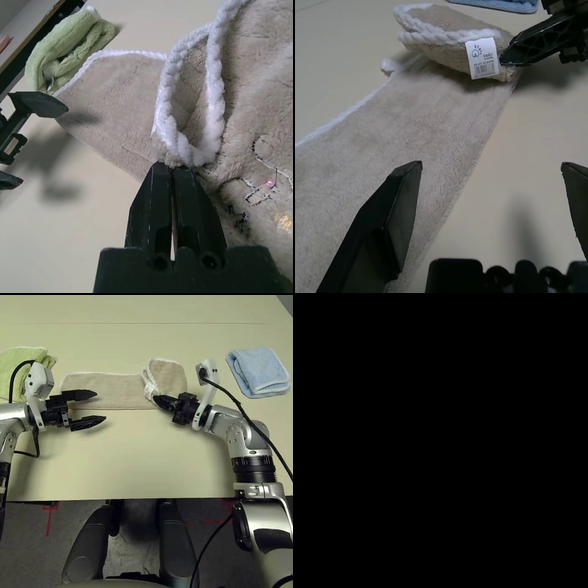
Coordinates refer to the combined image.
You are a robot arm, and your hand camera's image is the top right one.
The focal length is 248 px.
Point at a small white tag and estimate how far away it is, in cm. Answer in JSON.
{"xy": [481, 57], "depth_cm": 23.4}
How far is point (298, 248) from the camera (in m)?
0.145
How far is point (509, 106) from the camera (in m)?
0.249
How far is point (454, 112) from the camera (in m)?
0.231
